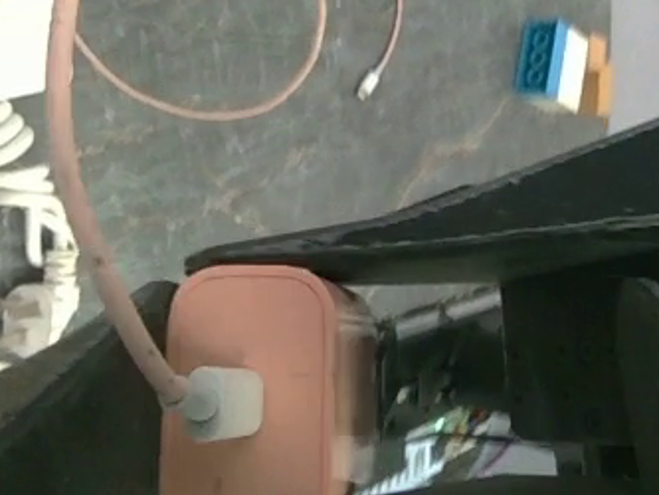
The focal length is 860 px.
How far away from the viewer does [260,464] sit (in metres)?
0.143

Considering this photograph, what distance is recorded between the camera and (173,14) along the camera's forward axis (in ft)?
1.511

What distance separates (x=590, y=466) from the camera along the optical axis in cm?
15.1

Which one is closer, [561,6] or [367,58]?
[367,58]

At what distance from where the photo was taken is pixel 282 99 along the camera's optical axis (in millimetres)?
522

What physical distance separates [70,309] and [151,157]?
93mm

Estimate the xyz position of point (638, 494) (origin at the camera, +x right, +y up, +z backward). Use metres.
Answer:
(0.053, -0.042, -0.144)

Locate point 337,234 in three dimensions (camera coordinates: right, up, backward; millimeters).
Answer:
(2, 3, -157)

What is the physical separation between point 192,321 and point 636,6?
794mm

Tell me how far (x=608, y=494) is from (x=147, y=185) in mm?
356

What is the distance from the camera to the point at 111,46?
1.436ft

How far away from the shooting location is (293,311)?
145mm

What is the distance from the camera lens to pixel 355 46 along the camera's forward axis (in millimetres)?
562

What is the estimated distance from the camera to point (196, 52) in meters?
0.475

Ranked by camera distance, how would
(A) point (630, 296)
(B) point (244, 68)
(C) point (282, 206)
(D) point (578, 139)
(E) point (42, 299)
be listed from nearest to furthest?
(A) point (630, 296) → (E) point (42, 299) → (B) point (244, 68) → (C) point (282, 206) → (D) point (578, 139)

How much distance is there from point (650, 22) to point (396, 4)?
36.2 cm

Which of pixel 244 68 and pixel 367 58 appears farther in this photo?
pixel 367 58

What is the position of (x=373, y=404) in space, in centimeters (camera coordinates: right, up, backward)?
(0.8, -2.8, -15.8)

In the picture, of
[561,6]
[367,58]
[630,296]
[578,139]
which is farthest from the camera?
[578,139]

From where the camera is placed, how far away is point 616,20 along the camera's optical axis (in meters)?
0.841

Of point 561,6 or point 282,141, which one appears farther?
point 561,6

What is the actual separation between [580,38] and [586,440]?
2.077 feet

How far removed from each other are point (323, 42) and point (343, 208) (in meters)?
0.110
